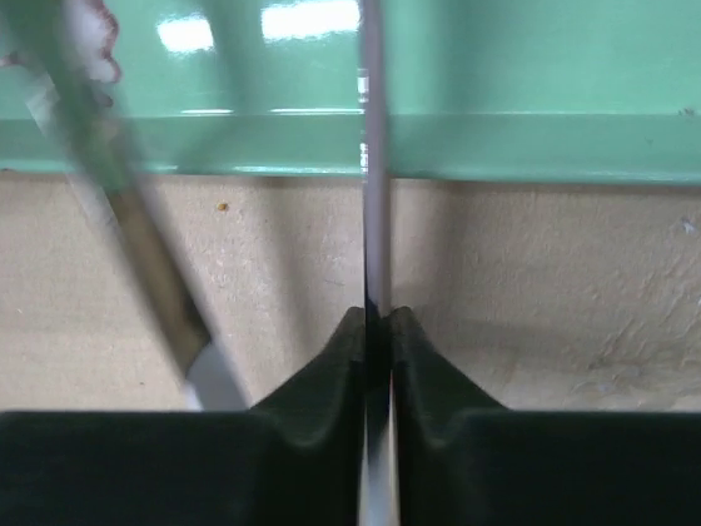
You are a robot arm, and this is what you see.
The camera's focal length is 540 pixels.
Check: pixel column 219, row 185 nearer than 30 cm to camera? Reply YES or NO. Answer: YES
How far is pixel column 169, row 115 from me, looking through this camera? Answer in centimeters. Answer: 14.5 cm
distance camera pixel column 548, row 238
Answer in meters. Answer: 0.132 m
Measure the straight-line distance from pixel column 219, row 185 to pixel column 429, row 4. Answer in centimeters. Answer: 7.4 cm
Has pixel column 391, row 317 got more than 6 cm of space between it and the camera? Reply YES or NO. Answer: YES
